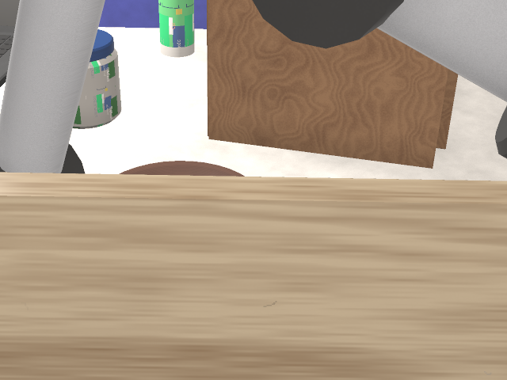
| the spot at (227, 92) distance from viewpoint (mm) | 904 |
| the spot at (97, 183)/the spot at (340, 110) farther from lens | spot at (340, 110) |
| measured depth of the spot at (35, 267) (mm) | 360 |
